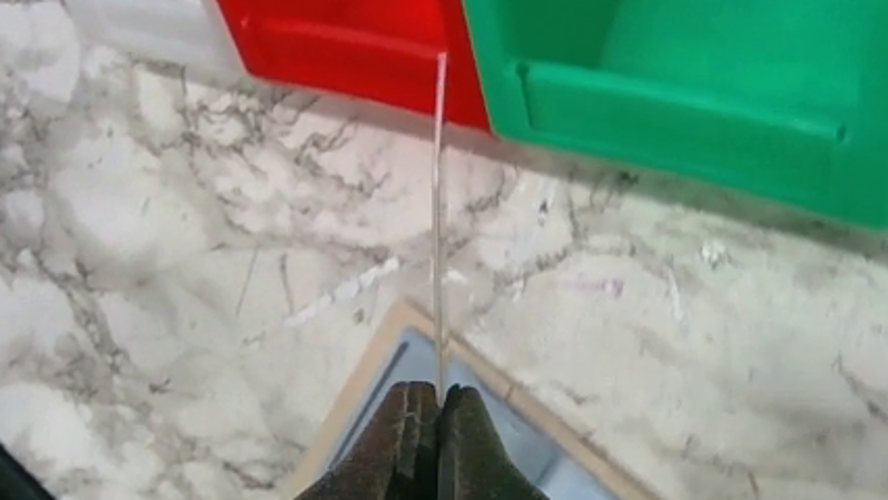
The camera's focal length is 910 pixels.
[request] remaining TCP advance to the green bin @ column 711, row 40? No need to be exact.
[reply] About 6 inches
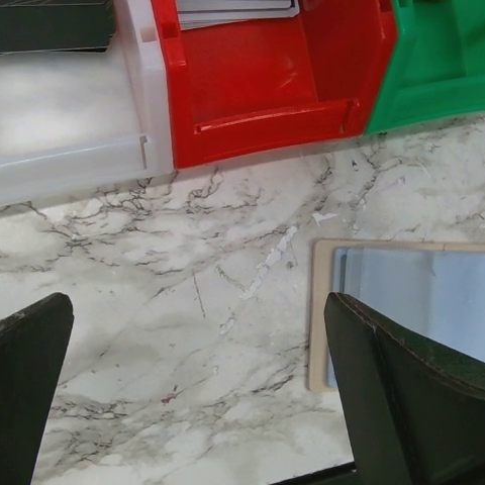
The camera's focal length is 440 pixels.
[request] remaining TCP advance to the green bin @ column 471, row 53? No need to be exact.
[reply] About 9 inches
